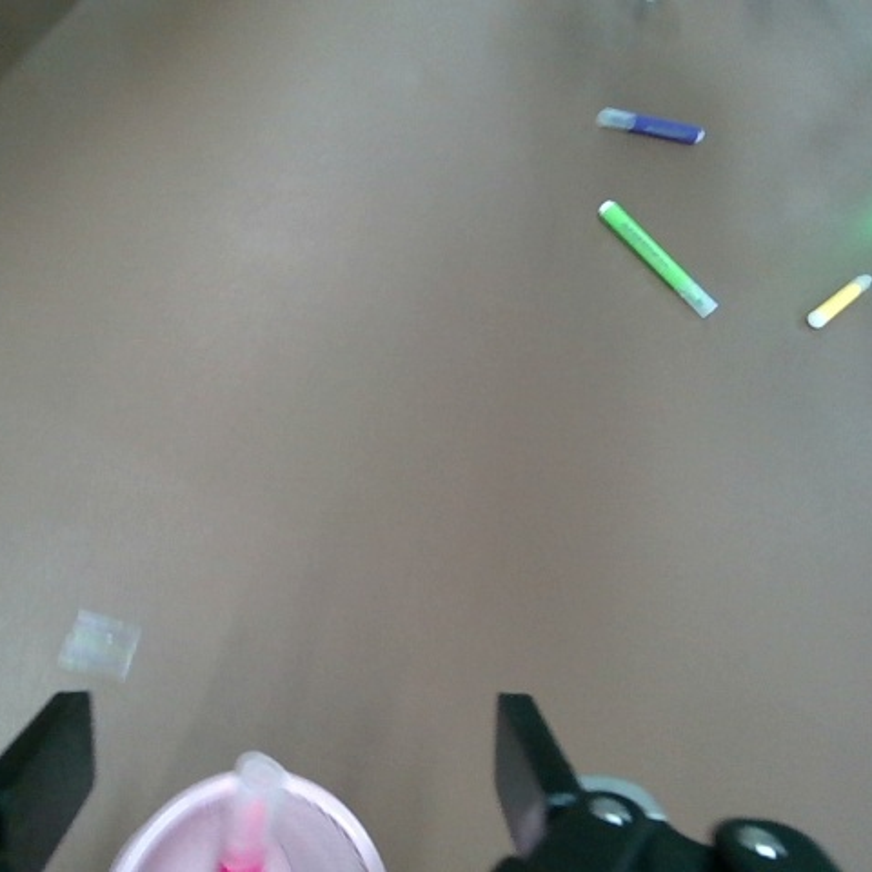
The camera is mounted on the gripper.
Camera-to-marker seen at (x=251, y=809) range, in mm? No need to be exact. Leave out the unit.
261
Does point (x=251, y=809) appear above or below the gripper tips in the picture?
below
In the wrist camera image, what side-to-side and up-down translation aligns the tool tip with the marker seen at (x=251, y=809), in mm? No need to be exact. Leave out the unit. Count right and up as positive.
-23, -82
